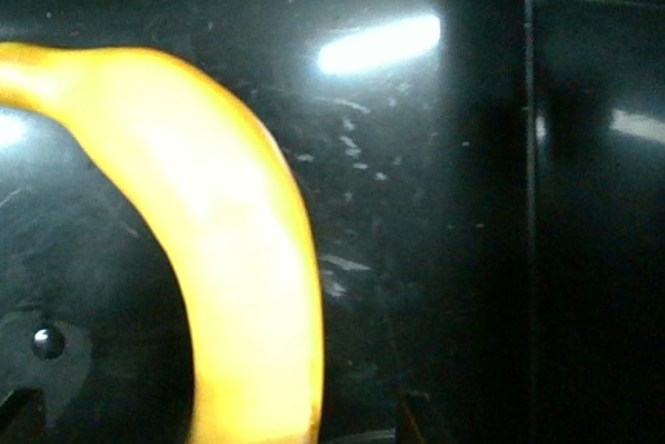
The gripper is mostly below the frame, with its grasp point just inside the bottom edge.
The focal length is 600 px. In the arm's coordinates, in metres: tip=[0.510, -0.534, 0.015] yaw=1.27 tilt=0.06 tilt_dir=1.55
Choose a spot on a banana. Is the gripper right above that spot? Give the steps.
Banana: pixel (239, 272)
Going straight down, the gripper lands at: (221, 428)
Offset right in the image ~ 0.005 m
Offset up in the image ~ 0.047 m
Image right, in the arm's axes = (cos(yaw), sin(yaw)) = (cos(1.27), sin(1.27)) = (0.296, 0.955)
Image up, in the arm's axes = (-sin(yaw), cos(yaw)) = (-0.955, 0.296)
Move = offset right * image right + offset up * image up = 0.005 * (0.296, 0.955) + 0.047 * (-0.955, 0.296) = (-0.043, 0.019) m
New position = tip + move = (0.510, -0.534) + (-0.043, 0.019) = (0.467, -0.515) m
Length of the move = sqrt((-0.043)**2 + 0.019**2) = 0.047 m
Lined up (within 0.02 m)? 0.047 >= 0.02, so no
